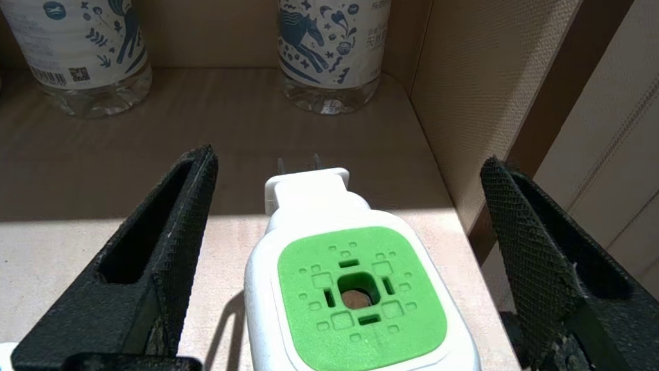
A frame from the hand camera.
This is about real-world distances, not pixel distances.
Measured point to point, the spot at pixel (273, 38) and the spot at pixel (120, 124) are 5.6 inches apart.
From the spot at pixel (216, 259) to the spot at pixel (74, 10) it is 6.9 inches.
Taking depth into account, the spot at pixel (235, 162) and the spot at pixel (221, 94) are 3.1 inches apart.
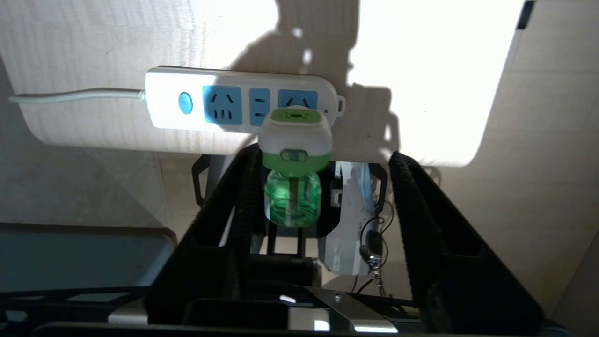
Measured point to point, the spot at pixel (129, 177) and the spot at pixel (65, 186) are 12.8 inches apart.
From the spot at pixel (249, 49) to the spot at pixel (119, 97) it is 6.4 inches.
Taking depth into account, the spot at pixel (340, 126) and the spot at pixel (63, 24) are 12.2 inches apart.
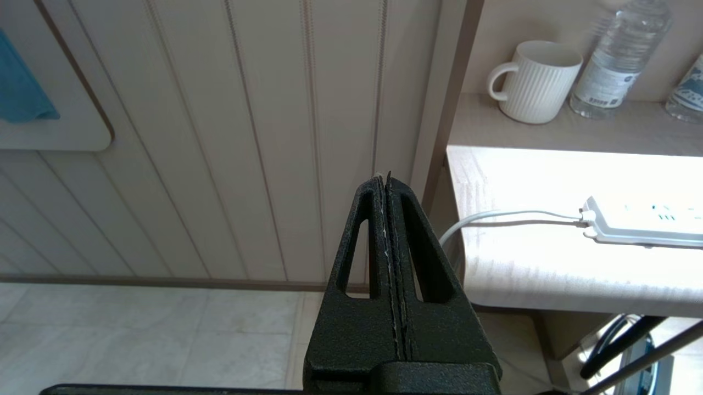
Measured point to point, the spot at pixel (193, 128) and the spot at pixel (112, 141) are 8.0 inches apart.
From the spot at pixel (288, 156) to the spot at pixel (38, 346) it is 42.0 inches.
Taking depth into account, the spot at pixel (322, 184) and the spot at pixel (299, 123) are 7.3 inches apart.
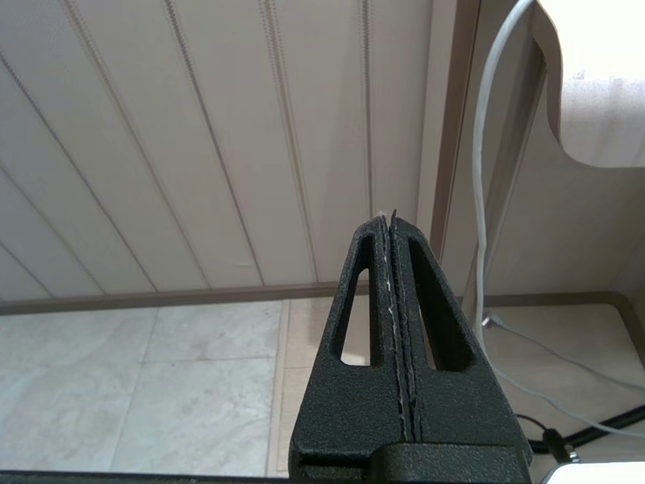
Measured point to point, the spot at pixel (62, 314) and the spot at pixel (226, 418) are 21.6 inches apart.
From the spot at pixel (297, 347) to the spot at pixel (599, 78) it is 34.7 inches.
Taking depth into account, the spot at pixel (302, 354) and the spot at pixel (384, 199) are 15.6 inches apart.
